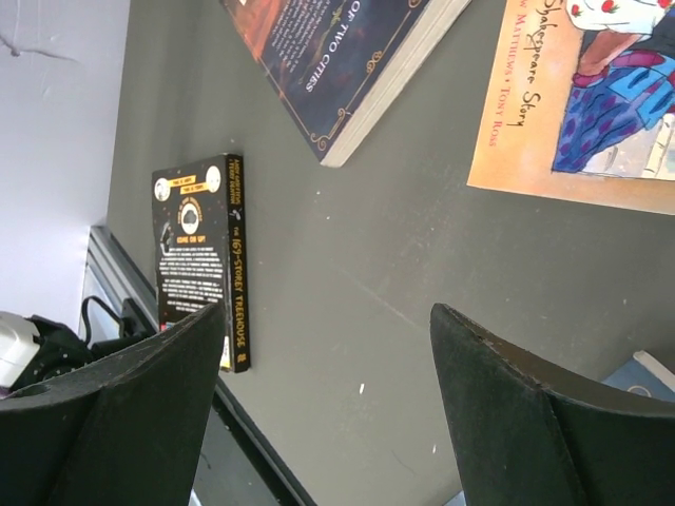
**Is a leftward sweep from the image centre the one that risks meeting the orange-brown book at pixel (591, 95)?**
no

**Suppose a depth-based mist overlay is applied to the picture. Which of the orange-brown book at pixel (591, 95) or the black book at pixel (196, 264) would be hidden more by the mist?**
the black book

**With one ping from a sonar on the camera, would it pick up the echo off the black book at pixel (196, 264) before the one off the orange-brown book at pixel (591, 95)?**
no

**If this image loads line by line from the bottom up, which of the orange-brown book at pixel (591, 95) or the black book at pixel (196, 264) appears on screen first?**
the black book

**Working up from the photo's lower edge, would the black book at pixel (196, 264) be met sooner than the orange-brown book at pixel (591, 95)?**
yes

